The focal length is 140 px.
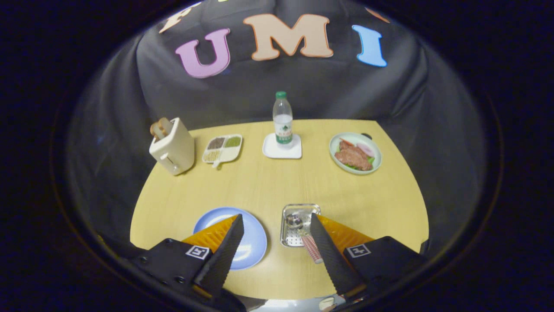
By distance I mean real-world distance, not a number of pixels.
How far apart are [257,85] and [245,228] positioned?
0.634 metres

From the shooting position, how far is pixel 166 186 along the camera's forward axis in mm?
430

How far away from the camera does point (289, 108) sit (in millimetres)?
393

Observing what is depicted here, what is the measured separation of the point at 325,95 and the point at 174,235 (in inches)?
34.42

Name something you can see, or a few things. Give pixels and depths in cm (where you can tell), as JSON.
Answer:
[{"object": "blue plate", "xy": [253, 243], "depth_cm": 28.6}, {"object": "metal cutlery holder", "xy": [298, 227]}, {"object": "desk", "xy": [268, 182], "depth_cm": 42.2}]

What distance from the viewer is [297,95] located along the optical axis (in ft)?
1.921

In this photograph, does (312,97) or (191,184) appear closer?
(191,184)

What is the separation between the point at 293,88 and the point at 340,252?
66.1 centimetres

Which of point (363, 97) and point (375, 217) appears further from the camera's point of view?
point (363, 97)

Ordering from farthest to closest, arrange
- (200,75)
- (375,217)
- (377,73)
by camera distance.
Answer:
(200,75)
(377,73)
(375,217)

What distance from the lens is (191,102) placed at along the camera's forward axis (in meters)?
0.604

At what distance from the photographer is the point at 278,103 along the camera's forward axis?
0.375 m

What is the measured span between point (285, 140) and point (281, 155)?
2.47 inches

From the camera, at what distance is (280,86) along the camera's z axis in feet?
1.812

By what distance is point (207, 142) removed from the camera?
0.593 meters

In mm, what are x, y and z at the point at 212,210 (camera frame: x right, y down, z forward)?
(-185, 153, 336)

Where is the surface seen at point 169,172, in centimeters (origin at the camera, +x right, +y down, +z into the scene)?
(-49.0, 5.2, 48.4)

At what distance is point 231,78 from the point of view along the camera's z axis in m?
0.514
